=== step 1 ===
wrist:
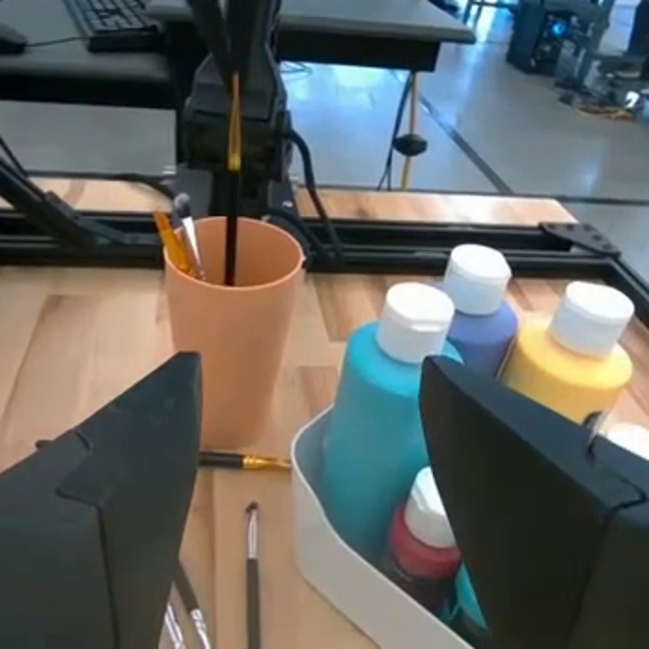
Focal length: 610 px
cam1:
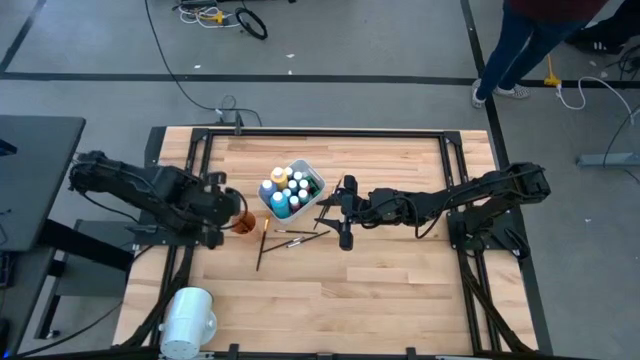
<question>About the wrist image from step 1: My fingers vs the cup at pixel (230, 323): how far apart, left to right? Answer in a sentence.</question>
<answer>The off-center distance of the cup at pixel (230, 323) from the gripper centerline is 2.8 centimeters to the left.</answer>
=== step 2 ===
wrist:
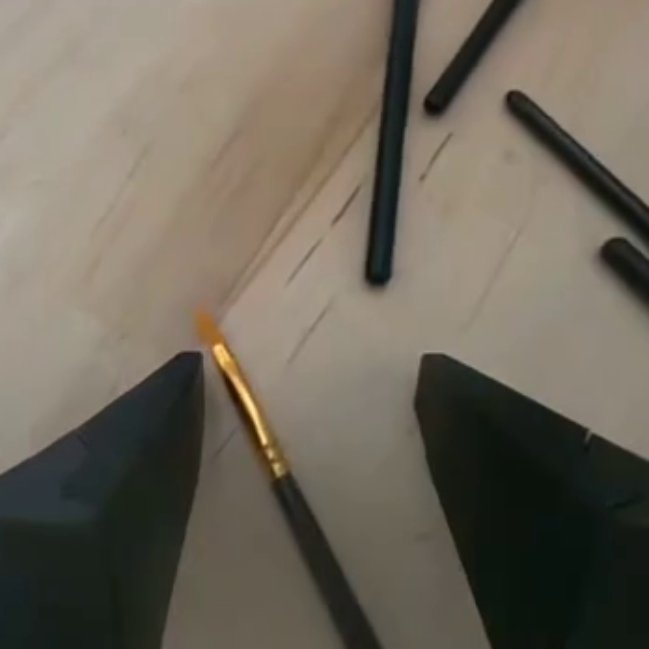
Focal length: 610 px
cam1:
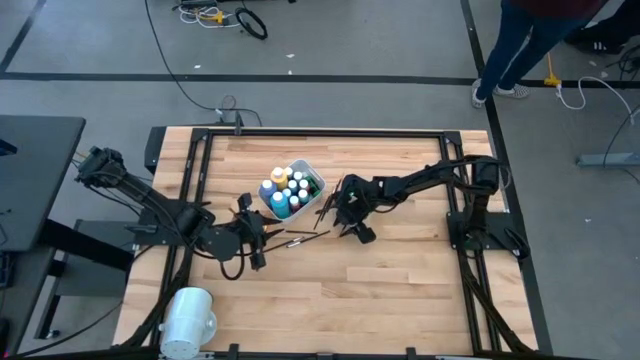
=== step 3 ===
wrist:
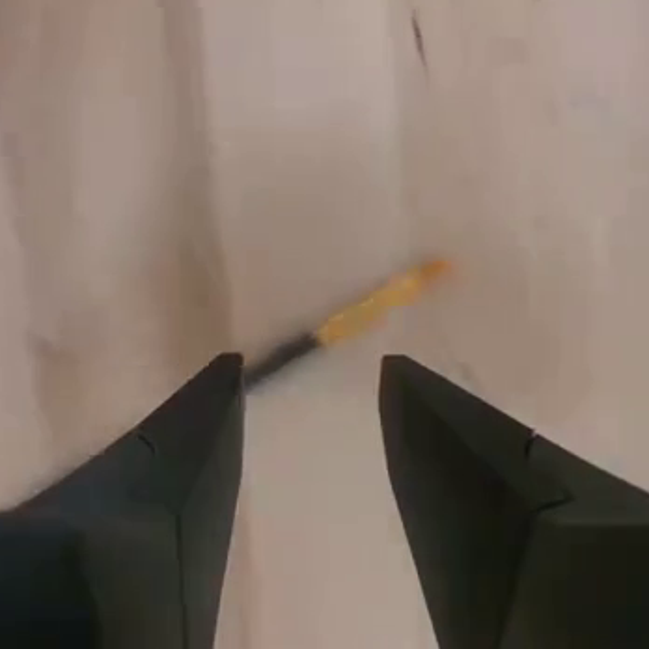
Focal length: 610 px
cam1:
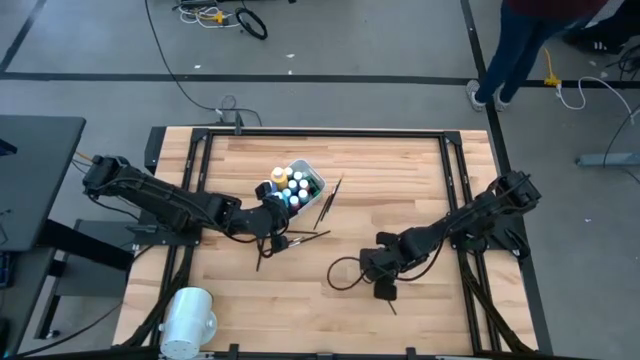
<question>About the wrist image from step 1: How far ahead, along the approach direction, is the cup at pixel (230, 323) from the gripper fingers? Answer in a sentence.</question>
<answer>Only counting the approach direction, the cup at pixel (230, 323) is forward of the fingertip plane by 20.0 centimeters.</answer>
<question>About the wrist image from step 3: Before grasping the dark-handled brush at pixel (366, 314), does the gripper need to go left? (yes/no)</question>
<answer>no</answer>
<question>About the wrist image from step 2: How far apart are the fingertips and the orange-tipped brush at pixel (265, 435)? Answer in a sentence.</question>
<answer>The Euclidean distance from the gripper fingertips to the orange-tipped brush at pixel (265, 435) is 1.1 centimeters.</answer>
